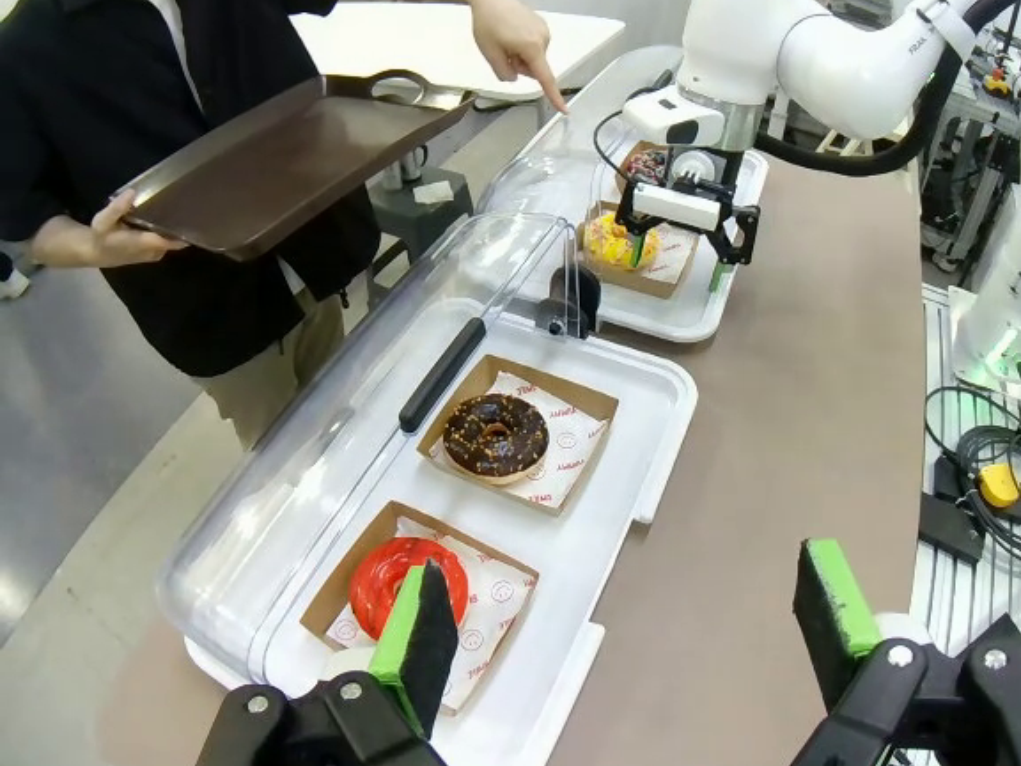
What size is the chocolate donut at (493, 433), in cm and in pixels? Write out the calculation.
True span ≈ 9.1 cm
Edges: (452, 414), (541, 459)
Apparent span = √((541 - 452)² + (459 - 414)²) = 100 px
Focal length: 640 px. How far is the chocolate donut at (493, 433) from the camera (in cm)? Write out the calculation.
Depth = focal length · true span / apparent span = 640 · 9.1 / 100 = 58.2 cm
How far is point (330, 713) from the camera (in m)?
0.101
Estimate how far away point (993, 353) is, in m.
0.844
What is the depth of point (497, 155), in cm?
276.0
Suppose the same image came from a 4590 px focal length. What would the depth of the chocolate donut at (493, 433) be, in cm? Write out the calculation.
Depth = focal length · true span / apparent span = 4590 · 9.1 / 100 = 417.7 cm
